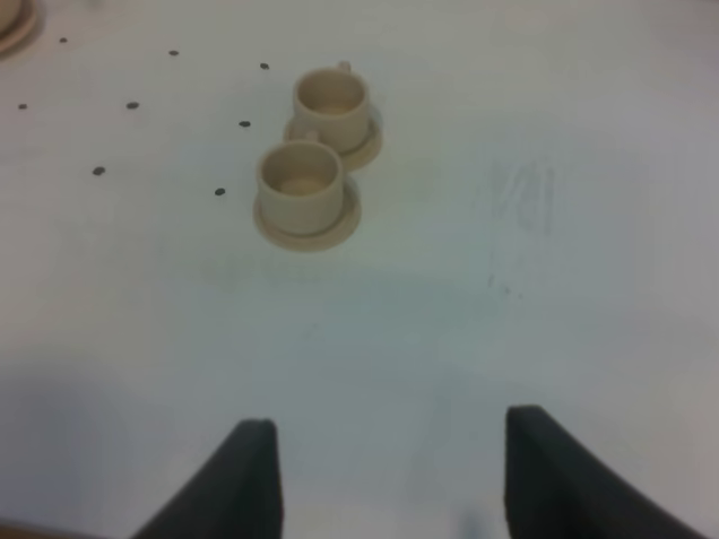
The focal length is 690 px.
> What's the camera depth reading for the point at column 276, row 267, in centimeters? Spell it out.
forty-four centimetres
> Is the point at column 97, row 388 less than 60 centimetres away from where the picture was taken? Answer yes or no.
yes
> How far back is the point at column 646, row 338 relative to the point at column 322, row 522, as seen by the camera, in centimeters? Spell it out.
seven centimetres
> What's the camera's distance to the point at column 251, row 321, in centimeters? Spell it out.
forty-two centimetres
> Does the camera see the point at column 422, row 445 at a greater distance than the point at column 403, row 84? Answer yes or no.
no
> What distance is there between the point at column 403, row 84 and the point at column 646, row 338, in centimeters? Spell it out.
twenty-eight centimetres
